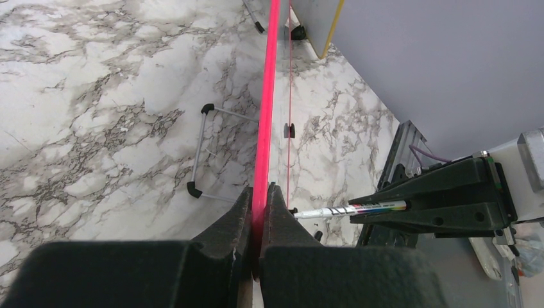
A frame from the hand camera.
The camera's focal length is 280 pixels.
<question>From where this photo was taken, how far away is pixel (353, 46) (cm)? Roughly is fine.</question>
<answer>From the viewpoint of this photo, pixel (353, 46) is 82cm away.</answer>
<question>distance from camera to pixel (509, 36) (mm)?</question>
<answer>The camera sees pixel (509, 36) at a depth of 633mm.</answer>
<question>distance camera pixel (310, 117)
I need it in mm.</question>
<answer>Pixel (310, 117) appears at a camera distance of 592mm.</answer>
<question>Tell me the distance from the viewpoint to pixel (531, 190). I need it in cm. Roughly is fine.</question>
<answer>From the lens, pixel (531, 190) is about 21cm away.</answer>
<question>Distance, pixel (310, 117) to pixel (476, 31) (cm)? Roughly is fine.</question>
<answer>The distance from pixel (310, 117) to pixel (476, 31) is 47cm.</answer>
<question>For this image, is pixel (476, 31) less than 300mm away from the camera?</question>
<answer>No</answer>
